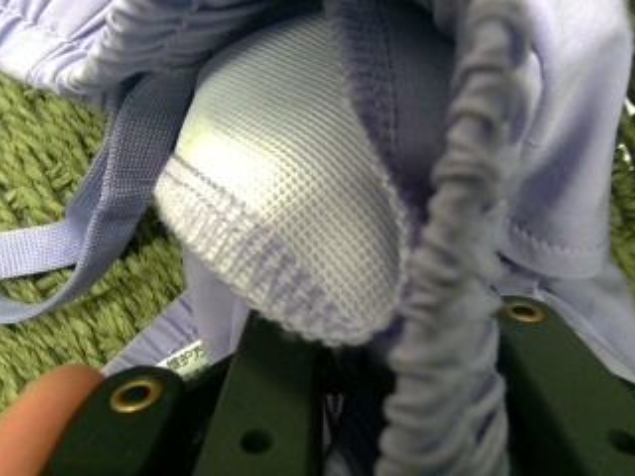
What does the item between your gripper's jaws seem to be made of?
It seems to be made of soft, stretchy fabric with some mesh.
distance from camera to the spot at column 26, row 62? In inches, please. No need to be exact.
~4 inches
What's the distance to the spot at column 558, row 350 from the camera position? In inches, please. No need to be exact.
~3 inches
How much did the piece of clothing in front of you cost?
I can't tell its price from the photo.
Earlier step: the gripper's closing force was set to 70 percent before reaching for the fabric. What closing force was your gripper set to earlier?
70 percent
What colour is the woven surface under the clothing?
The woven surface is green.
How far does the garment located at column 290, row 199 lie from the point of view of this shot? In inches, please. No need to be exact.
~3 inches
